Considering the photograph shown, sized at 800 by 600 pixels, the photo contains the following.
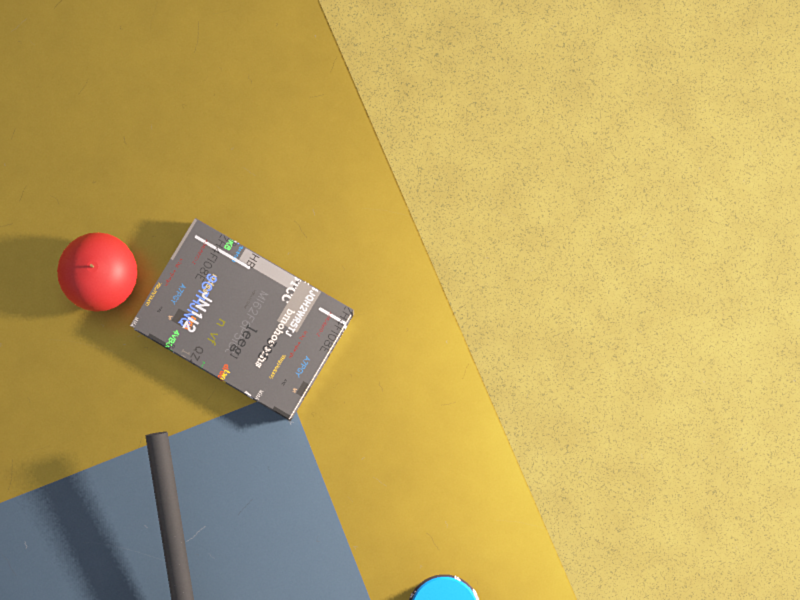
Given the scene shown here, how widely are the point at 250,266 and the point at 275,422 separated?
0.158 metres

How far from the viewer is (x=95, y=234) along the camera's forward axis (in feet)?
7.734

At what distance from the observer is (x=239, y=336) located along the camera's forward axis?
2.363 metres

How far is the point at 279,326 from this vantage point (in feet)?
7.756

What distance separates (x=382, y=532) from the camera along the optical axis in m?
2.372

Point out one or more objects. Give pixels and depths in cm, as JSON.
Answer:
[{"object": "book", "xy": [242, 319], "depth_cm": 236.5}]

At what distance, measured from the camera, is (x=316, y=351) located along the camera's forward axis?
7.746 ft

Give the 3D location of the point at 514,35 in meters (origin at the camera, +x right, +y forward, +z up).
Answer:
(0.156, 3.264, 0.361)

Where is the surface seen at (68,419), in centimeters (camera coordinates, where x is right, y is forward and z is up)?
(-33.1, 238.7, -11.9)

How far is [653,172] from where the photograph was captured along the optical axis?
10.627 feet

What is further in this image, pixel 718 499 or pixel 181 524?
pixel 718 499

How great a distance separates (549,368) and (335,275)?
0.849 m

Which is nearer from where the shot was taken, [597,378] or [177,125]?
[177,125]

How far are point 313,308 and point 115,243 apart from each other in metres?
0.205

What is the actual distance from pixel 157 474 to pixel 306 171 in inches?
13.68

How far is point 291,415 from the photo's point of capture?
238.1 centimetres

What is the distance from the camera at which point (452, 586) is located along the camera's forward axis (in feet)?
7.335
